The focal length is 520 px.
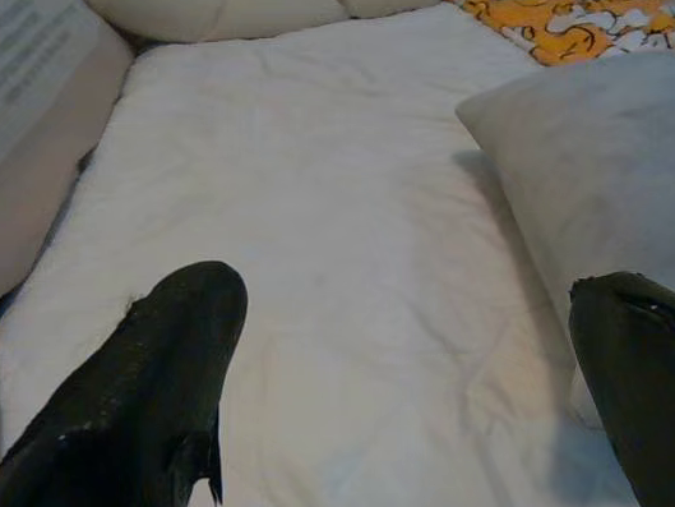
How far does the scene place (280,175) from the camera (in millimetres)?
614

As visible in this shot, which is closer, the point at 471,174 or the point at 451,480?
the point at 451,480

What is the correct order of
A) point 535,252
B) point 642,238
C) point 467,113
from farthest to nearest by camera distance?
1. point 467,113
2. point 535,252
3. point 642,238

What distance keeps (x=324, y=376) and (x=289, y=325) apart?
2.41 inches

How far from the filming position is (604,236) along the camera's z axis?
0.289 meters

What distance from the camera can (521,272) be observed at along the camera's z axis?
1.438 feet

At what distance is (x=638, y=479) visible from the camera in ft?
0.251

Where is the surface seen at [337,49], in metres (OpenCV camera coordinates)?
(0.001, -0.378, 0.971)

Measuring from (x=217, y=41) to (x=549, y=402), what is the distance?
0.998 meters

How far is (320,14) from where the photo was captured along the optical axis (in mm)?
1113

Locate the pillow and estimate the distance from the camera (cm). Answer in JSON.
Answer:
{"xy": [642, 175], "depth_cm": 29.8}

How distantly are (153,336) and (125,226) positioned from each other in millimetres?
521

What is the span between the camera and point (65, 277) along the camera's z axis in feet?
1.616

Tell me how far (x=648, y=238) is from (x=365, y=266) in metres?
0.240

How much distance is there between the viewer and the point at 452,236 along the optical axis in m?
0.488

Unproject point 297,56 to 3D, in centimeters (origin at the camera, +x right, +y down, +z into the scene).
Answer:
(-7.1, -35.7, 95.6)

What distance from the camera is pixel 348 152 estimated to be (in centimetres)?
64.4

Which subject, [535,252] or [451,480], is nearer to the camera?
[451,480]
